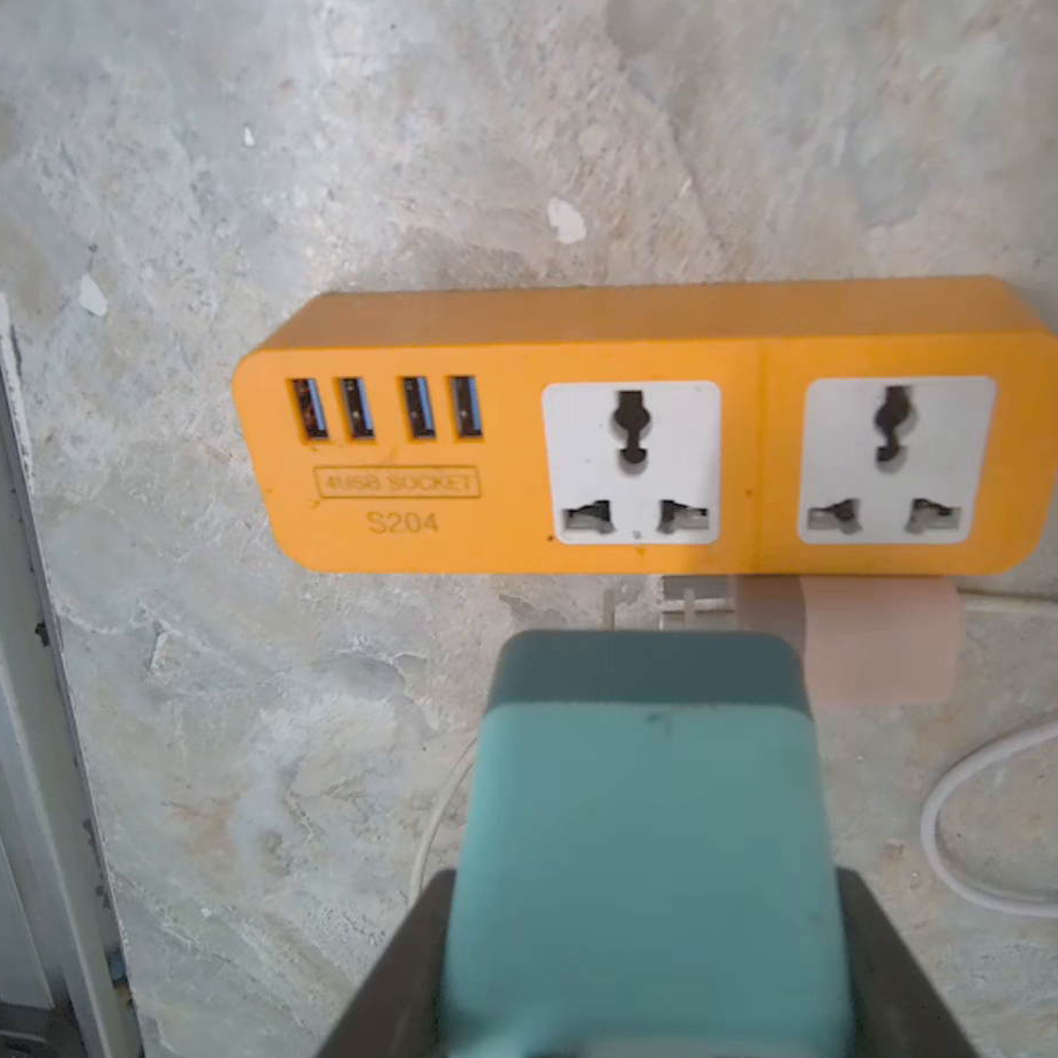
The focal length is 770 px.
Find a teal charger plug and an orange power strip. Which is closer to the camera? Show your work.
Teal charger plug: at (643, 964), depth ≈ 7.3 cm
Orange power strip: at (836, 427), depth ≈ 14.7 cm
Compare the depths: 7.3 < 14.7
Closer: teal charger plug
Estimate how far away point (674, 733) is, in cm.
8.7
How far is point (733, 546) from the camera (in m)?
0.16
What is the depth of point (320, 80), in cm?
15.6
